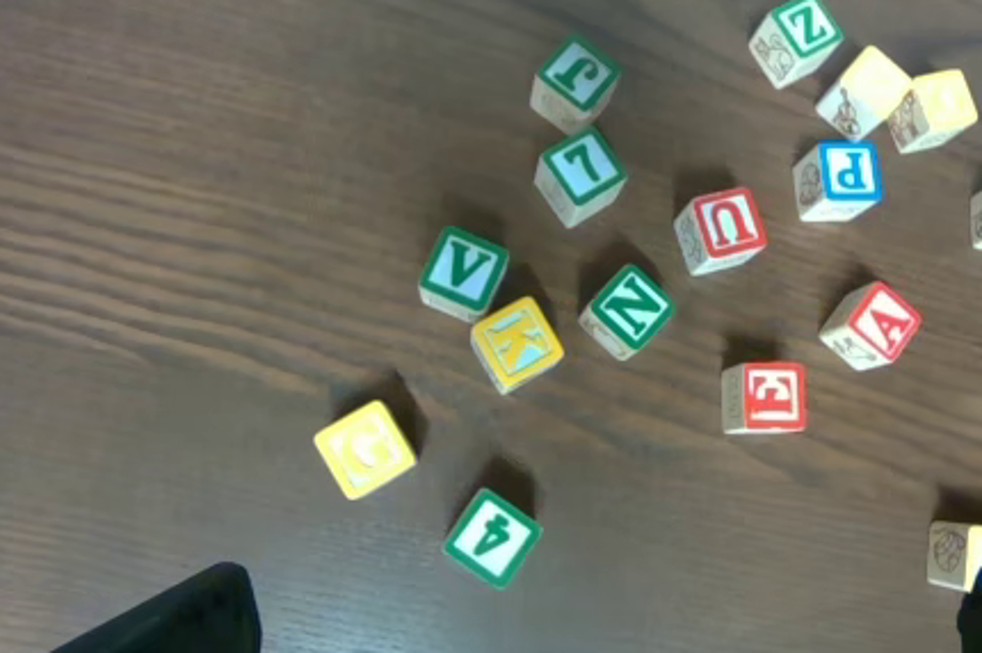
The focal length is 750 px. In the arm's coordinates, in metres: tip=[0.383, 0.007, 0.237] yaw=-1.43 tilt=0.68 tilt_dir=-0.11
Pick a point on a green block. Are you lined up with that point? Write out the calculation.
Green block: pixel (494, 537)
Spot straight below the gripper: (492, 530)
Error right in the image ~ 0.001 m
Error up in the image ~ -0.003 m
Image right, in the arm's axes = (cos(yaw), sin(yaw)) = (cos(-1.43), sin(-1.43)) = (0.140, -0.990)
Image up, in the arm's axes = (-sin(yaw), cos(yaw)) = (0.990, 0.140)
Move = error right * image right + error up * image up = 0.001 * (0.140, -0.990) + (-0.003) * (0.990, 0.140) = (-0.003, -0.001) m
Target = tip + move = (0.383, 0.007) + (-0.003, -0.001) = (0.380, 0.006) m
Length of the move = sqrt((-0.003)**2 + (-0.001)**2) = 0.003 m
Lined up (within 0.02 m)? 0.003 < 0.02, so yes
